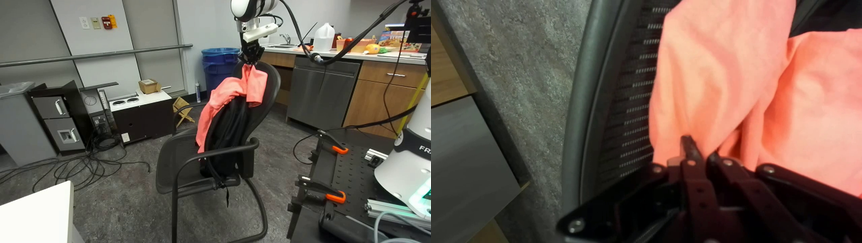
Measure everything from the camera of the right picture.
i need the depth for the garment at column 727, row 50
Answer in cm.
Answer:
15.5 cm
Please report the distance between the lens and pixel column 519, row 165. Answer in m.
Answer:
1.633 m
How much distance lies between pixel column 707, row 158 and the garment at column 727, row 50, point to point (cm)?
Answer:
6.8 cm
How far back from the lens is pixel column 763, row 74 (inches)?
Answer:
6.4 in
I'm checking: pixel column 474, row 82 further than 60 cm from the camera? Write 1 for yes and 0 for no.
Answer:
1
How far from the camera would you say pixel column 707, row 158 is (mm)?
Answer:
141 mm
